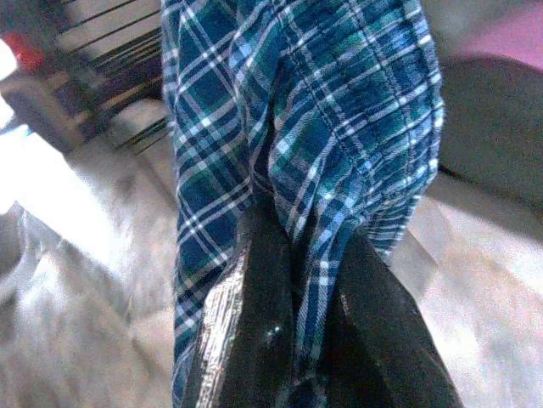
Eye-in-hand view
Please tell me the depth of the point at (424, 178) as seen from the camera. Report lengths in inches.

3.7

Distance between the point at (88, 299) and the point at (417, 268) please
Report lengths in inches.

41.5

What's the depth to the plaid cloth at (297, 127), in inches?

3.0

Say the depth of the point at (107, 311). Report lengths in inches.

43.3

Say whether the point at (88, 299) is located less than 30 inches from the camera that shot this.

nope

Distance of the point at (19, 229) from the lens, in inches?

34.3

